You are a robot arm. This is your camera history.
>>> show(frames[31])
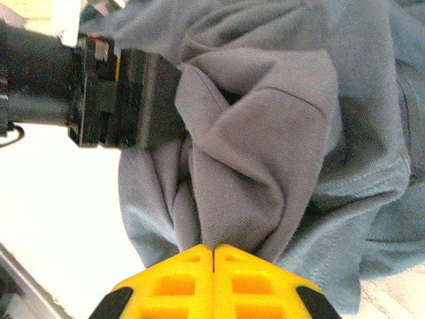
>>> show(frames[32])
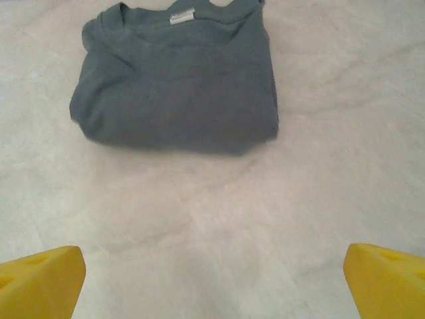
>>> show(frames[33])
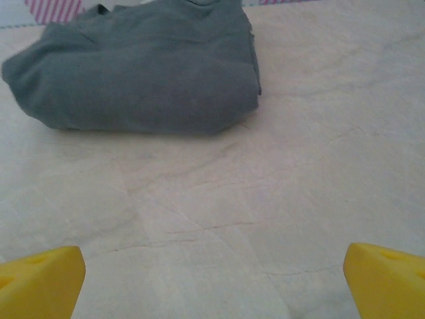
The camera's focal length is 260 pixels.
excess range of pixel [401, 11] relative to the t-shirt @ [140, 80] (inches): 4.4
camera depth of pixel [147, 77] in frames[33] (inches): 7.8
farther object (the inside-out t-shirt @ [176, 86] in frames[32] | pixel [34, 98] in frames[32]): pixel [34, 98] in frames[32]
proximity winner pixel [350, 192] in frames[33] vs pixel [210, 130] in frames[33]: pixel [350, 192] in frames[33]
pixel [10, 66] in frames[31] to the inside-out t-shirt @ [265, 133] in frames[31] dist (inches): 5.1
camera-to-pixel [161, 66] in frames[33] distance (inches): 8.0
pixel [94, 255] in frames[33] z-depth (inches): 6.7
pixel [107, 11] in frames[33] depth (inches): 11.7
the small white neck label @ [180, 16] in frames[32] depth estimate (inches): 10.8
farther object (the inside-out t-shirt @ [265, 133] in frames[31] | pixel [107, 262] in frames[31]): pixel [107, 262] in frames[31]
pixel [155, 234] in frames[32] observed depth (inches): 10.6
